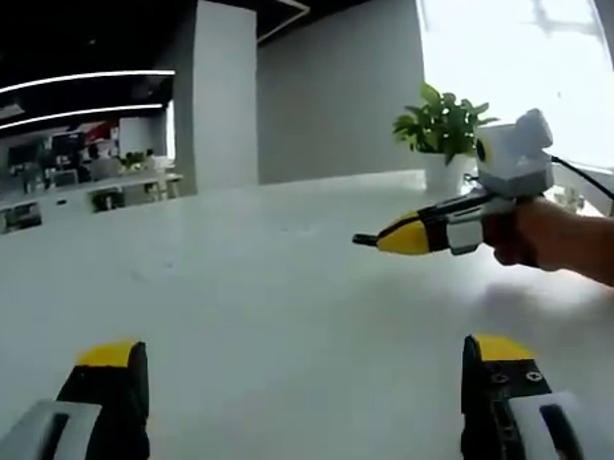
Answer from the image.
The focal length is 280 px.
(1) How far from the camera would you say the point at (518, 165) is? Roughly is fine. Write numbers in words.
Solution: seven inches
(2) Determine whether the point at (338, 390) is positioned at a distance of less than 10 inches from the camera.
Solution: yes
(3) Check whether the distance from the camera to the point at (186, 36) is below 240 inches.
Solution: yes
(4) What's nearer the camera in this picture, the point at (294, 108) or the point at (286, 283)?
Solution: the point at (286, 283)
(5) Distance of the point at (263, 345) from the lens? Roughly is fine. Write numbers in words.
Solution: eight inches
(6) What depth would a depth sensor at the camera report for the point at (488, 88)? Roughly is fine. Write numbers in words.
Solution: seventy-two inches
